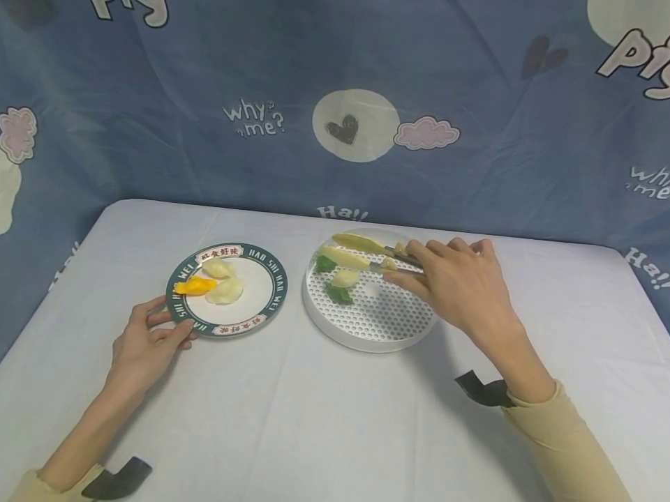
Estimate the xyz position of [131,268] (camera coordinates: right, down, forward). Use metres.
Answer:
(-0.323, 0.032, 0.536)

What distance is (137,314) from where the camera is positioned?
0.441 m

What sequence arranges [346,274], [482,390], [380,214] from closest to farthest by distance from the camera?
[482,390], [346,274], [380,214]

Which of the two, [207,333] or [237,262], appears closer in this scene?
[207,333]

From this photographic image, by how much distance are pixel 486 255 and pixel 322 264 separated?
25.1 centimetres

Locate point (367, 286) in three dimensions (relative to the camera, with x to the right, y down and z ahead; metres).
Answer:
(0.054, 0.067, 0.561)

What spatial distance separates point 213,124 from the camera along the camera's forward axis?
0.511m

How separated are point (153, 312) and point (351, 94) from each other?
17.26 inches

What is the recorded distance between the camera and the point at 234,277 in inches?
21.05

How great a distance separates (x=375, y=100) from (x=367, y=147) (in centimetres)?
8.4

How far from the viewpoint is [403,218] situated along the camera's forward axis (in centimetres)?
65.5

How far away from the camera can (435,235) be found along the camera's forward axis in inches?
27.56

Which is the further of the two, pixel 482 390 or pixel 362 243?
pixel 362 243

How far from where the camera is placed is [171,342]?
0.424 meters

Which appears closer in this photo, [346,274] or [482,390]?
[482,390]

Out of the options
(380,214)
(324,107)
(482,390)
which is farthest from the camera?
(380,214)

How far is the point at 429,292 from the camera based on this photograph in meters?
0.400

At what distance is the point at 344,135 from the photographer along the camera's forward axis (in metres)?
0.498

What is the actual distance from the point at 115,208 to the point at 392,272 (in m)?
0.518

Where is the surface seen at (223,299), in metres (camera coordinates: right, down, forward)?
(-0.171, 0.083, 0.515)

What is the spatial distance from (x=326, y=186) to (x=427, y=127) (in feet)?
0.664

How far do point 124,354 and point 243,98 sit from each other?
0.395 metres

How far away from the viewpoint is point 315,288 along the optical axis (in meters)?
0.548
